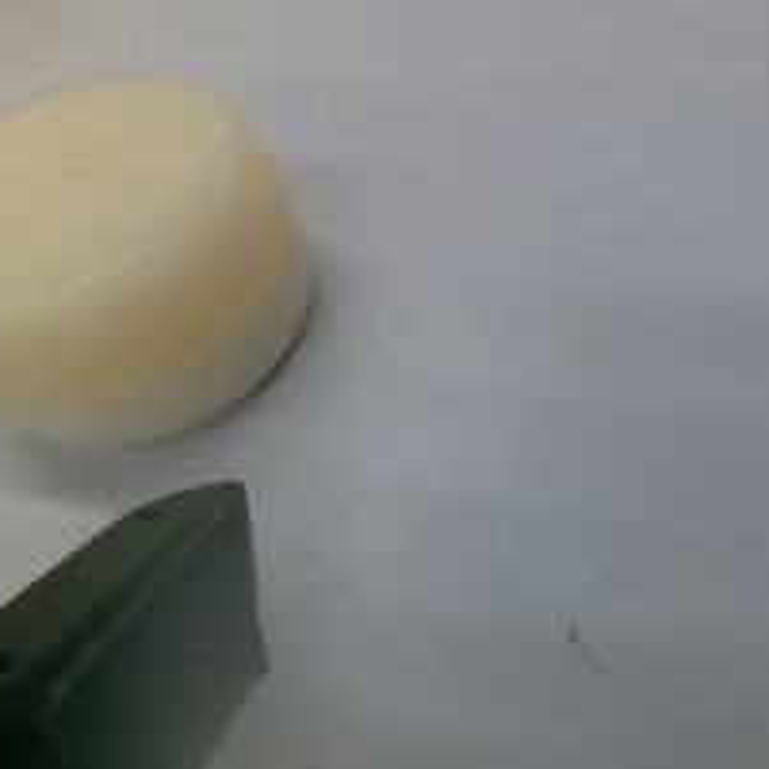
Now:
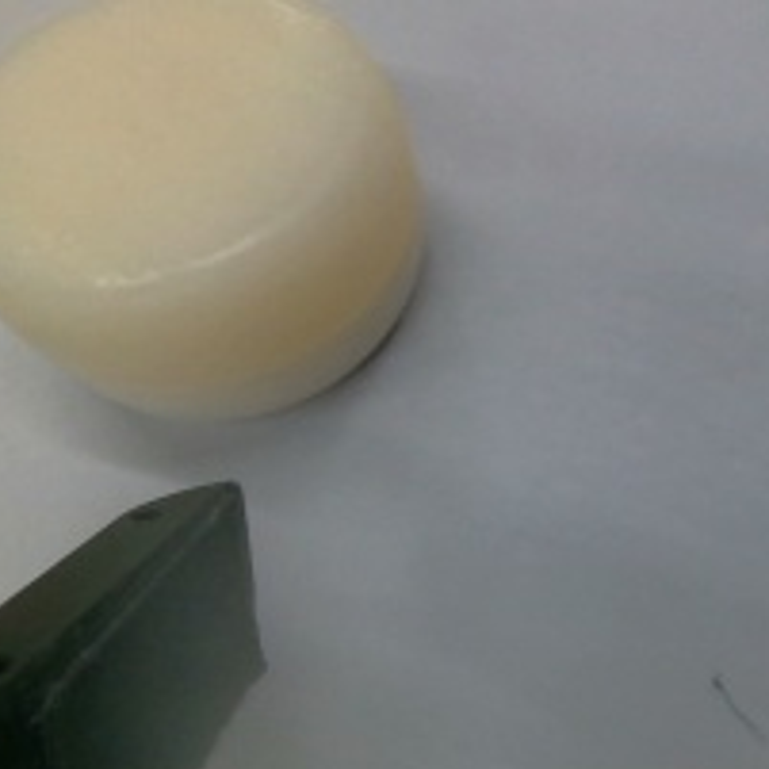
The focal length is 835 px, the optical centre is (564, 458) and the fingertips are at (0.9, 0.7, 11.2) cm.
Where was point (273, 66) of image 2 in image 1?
[158, 129]
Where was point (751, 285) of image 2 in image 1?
[615, 293]
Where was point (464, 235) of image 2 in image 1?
[349, 279]
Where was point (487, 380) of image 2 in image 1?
[370, 394]
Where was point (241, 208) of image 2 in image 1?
[123, 234]
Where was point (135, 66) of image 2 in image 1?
[44, 142]
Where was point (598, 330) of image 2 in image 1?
[473, 343]
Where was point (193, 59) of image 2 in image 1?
[92, 131]
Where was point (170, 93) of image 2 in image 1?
[71, 158]
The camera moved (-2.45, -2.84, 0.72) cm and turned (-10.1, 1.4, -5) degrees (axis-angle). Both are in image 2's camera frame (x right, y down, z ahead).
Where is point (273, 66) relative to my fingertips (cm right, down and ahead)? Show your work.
Match in image 1: (158, 129)
Lens distortion: small
With the camera's turn undone = (158, 129) rotated by (10.1, -1.4, 5) degrees = (132, -102)
Shift in y = -102 - 66 = -168 px
Pixels from centre = -102 - 458 = -560 px
Depth = (focal length × move down - pixels from centre × move ahead) / shift = (835 × (-2.84) - (-560) × 0.72) / (-168) = (-2371.4 - (-403.2)) / (-168) = -1968.2 / (-168) = 11.7 cm
Right of the camera = (x - centre x) × depth / focal length = (273 - 564) × 11.7 / 835 = -4.1 cm
Down from the camera = (y - centre y) × depth / focal length = (66 - 458) × 11.7 / 835 = -5.5 cm
From the fingertips = (right, down, depth) - fingertips = (-4.1, -5.5, 11.7) - (0.9, 0.7, 11.2) = (-5.0, -6.2, 0.5) cm
If I closed now, would that point be between the fingertips? no
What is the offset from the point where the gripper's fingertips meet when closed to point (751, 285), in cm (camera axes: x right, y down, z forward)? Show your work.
Match in image 1: (615, 293)
Lens distortion: small
With the camera's turn undone = (615, 293) rotated by (10.1, -1.4, 5) degrees = (618, 138)
Shift in y = 138 - 285 = -147 px
Pixels from centre = 138 - 458 = -320 px
Depth = (focal length × move down - pixels from centre × move ahead) / shift = (835 × (-2.84) - (-320) × 0.72) / (-147) = (-2371.4 - (-230.4)) / (-147) = -2141 / (-147) = 14.6 cm
Right of the camera = (x - centre x) × depth / focal length = (751 - 564) × 14.6 / 835 = 3.3 cm
Down from the camera = (y - centre y) × depth / focal length = (285 - 458) × 14.6 / 835 = -3.0 cm
From the fingertips = (right, down, depth) - fingertips = (3.3, -3.0, 14.6) - (0.9, 0.7, 11.2) = (2.4, -3.7, 3.4) cm
If I closed now, would that point be between the fingertips? no
